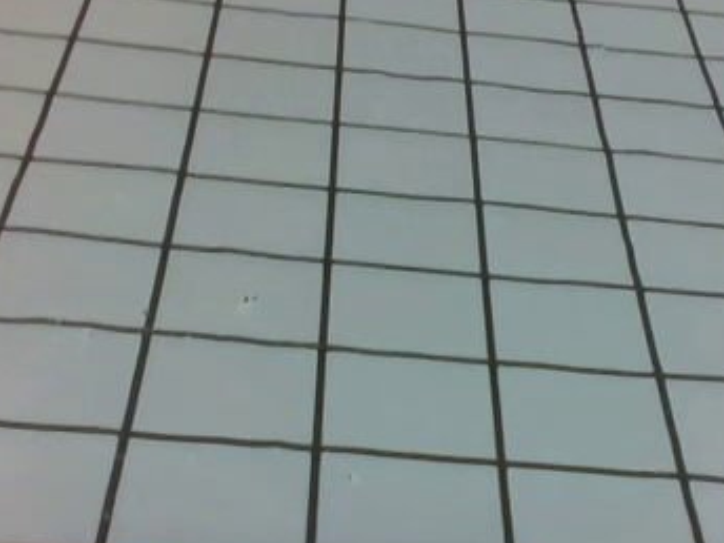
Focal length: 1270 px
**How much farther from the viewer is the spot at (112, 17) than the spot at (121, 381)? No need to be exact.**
16 cm

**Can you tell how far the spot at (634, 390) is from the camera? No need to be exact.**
37 cm

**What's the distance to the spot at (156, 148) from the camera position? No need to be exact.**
44 cm

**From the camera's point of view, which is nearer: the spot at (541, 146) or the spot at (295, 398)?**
the spot at (295, 398)

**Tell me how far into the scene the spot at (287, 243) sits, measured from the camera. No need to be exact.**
41 cm

